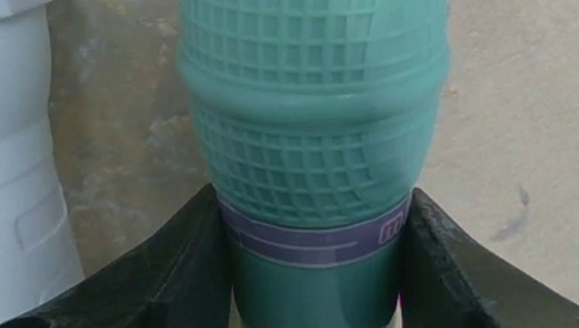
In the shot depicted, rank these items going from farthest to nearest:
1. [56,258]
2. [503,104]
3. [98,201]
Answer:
1. [503,104]
2. [98,201]
3. [56,258]

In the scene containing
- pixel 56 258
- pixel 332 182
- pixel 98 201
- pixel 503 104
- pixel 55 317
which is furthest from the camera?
pixel 503 104

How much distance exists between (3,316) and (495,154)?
0.139 m

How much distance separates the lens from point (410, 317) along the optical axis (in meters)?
0.123

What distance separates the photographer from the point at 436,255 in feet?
0.338

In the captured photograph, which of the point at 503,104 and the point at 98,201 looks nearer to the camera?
the point at 98,201

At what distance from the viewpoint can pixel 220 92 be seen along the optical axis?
3.86 inches

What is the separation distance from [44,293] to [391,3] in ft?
0.290

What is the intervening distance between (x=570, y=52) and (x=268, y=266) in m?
0.132

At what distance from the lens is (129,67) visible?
0.159 metres

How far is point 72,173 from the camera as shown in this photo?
0.162 m

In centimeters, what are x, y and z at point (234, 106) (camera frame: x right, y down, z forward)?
(-0.8, -0.8, 9.8)

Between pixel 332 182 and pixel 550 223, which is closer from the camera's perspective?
pixel 332 182

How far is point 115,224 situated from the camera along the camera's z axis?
0.554 ft

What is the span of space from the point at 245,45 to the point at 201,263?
3.2cm

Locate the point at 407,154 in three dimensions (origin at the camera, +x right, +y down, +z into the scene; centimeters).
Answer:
(1.9, -0.2, 10.7)

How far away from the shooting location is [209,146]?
4.34 inches

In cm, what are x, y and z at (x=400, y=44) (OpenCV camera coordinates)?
(1.6, -1.7, 9.3)

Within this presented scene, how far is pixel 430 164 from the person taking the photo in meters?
0.195

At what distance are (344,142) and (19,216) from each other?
0.210 feet

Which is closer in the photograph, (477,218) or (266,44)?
(266,44)

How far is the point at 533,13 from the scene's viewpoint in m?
0.192

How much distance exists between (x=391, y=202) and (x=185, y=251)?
3.4 cm
